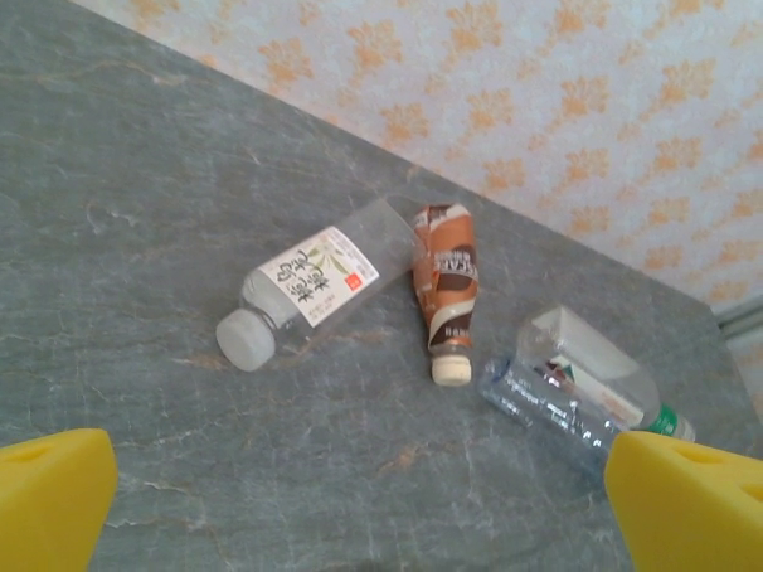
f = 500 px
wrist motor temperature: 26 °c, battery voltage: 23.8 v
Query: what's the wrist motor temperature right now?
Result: it's 26 °c.
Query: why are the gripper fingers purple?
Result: they're not purple, they're yellow.
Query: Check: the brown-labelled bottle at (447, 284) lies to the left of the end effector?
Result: no
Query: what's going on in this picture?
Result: four plastic bottles are lying on a dark grey marbled surface by a wall with an orange flower pattern, with yellow gripper fingers at the bottom corners.
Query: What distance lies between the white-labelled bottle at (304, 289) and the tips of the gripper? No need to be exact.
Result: Straight-line range from the fingertips to the white-labelled bottle at (304, 289): 26 centimetres.
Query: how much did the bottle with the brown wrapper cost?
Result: the photo doesn't show its price, so i can't tell.
